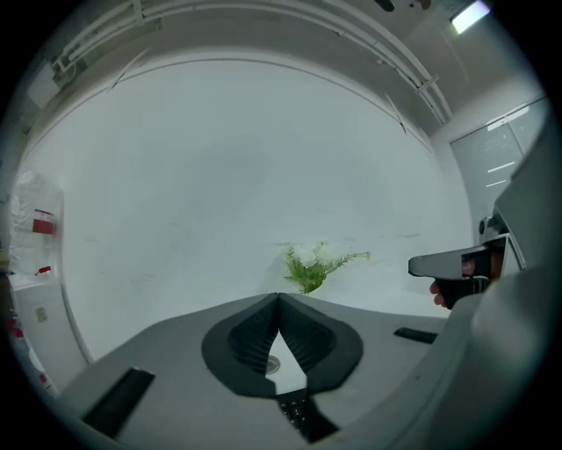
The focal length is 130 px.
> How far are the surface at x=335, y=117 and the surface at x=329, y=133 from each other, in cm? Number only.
17.3
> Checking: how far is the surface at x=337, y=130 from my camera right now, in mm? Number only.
593
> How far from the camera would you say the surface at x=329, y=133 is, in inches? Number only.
22.6
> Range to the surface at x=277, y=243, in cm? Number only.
44.0
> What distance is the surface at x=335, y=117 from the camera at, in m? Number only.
0.610
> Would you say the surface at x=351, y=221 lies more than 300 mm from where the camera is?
yes
